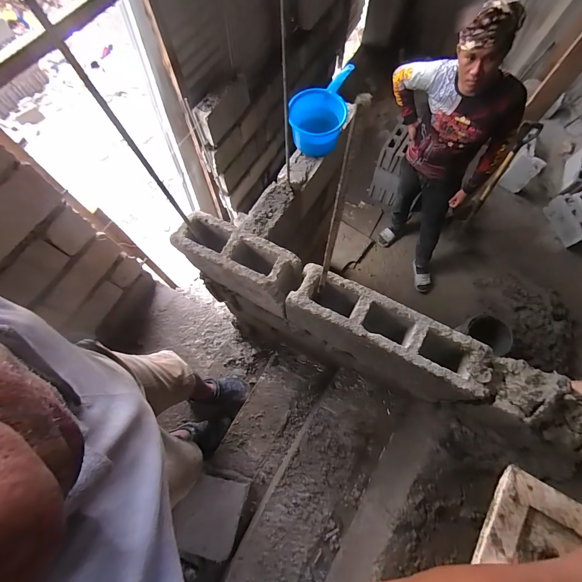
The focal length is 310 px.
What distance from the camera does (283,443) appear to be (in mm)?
1097

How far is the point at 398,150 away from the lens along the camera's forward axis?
223.4cm

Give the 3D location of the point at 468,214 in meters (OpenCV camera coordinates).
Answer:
(1.441, -0.619, 2.488)

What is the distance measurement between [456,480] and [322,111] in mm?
1052

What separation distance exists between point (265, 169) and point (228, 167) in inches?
17.81

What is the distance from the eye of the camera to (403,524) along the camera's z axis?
0.65 metres

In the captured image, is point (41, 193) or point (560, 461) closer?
point (560, 461)

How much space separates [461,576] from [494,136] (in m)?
1.83

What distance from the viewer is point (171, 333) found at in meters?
1.89

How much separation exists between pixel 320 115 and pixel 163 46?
1.03 m

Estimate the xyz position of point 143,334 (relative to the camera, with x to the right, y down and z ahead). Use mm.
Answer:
(-907, 269, 1882)

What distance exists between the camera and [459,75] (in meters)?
1.29

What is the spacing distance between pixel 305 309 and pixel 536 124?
212.8 centimetres

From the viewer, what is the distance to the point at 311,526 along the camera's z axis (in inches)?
32.64

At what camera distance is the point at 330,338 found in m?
0.73

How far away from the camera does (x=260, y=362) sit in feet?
4.50

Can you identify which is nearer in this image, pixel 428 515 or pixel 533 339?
pixel 428 515

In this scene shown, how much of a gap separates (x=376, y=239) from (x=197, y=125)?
167.2 cm

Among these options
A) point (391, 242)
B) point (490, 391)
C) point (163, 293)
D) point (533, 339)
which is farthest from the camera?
point (391, 242)

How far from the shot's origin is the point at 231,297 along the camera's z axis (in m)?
0.90

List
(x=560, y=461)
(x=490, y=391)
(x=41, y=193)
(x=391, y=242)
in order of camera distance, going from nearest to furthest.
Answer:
(x=490, y=391) < (x=560, y=461) < (x=41, y=193) < (x=391, y=242)

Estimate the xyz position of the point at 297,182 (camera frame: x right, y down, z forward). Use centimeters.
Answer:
(2.0, -33.7, 95.5)

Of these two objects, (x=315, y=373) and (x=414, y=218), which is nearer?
(x=315, y=373)
